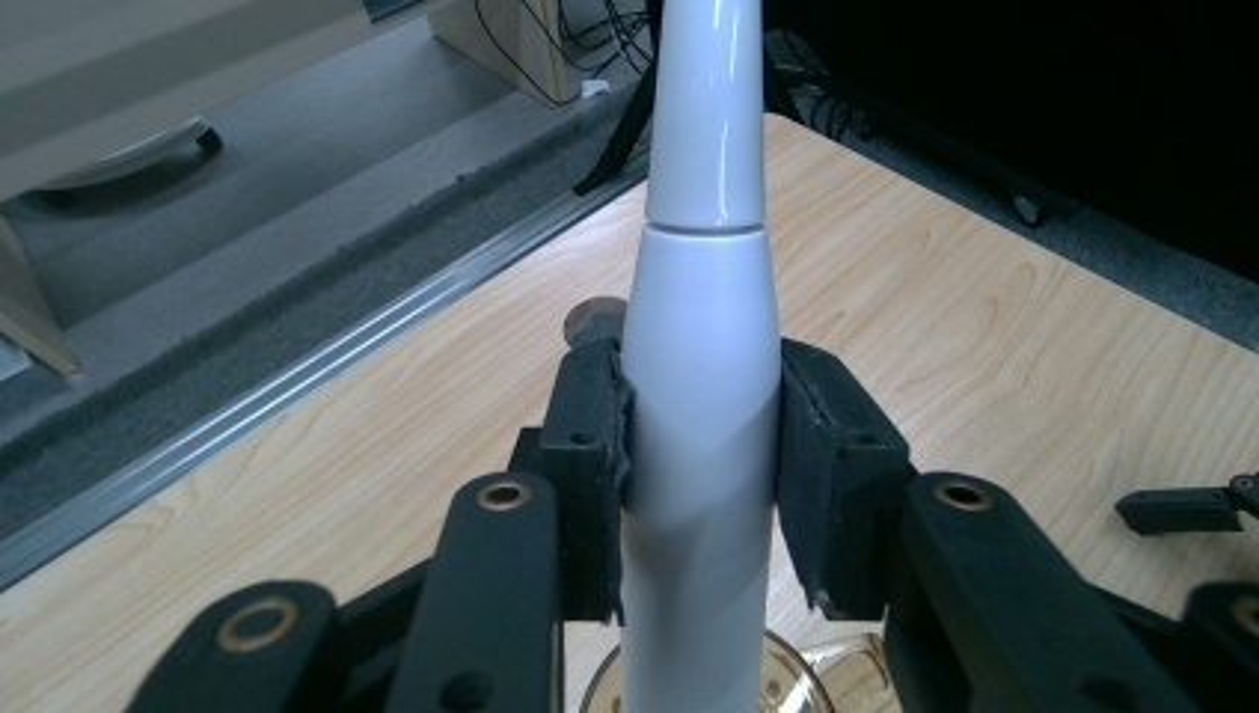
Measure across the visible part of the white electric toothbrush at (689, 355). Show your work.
Physical size ~ 2.2 cm
Edge pixels: (624, 355), (779, 357)
Size in pixels = sqrt((779 - 624)**2 + (357 - 355)**2) = 155 px
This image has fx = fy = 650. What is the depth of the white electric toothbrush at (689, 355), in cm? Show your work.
Depth = focal length * physical size / size in pixels = 650 * 2.2 / 155 = 9.2 cm
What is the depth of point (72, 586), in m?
0.328
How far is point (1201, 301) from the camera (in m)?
1.129
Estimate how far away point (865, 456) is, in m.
0.074
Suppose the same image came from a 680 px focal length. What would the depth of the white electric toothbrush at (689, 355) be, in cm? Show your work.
Depth = focal length * physical size / size in pixels = 680 * 2.2 / 155 = 9.7 cm
